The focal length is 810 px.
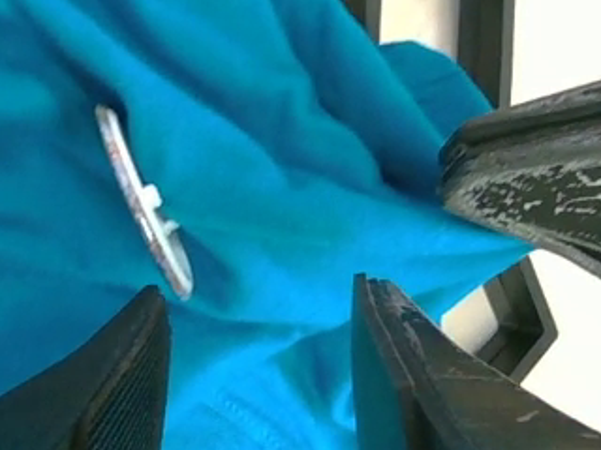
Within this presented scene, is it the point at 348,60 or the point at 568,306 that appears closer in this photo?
the point at 348,60

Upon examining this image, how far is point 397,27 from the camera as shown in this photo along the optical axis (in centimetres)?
26.9

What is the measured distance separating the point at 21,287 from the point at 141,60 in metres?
0.06

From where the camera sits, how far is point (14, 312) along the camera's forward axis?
0.18m

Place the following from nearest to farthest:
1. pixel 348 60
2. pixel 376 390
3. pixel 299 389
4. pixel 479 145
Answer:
pixel 376 390, pixel 479 145, pixel 348 60, pixel 299 389

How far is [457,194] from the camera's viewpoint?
0.504 ft

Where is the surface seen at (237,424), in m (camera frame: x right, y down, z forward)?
(-0.018, 0.055, 0.225)

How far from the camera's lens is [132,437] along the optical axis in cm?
10.0

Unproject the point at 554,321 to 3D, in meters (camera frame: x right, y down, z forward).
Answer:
(0.099, 0.037, 0.323)

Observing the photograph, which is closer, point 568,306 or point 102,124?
point 102,124

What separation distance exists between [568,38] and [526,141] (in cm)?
20.4

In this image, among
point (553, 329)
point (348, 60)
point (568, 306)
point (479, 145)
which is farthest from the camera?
point (568, 306)

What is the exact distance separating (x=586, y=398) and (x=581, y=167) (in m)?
0.22

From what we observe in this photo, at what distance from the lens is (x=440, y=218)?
17.5cm

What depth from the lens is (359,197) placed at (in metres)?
0.17

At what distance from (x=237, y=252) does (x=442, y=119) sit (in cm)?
6.9

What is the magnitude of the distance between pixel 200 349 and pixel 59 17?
0.277 ft

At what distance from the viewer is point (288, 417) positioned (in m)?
0.23

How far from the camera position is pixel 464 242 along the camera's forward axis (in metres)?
0.18

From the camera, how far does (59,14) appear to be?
15.4 centimetres

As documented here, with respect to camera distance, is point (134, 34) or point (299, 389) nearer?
point (134, 34)

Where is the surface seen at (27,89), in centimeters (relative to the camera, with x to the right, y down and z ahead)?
(-5.7, -2.8, 16.5)

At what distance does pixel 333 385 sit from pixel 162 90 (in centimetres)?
11.1
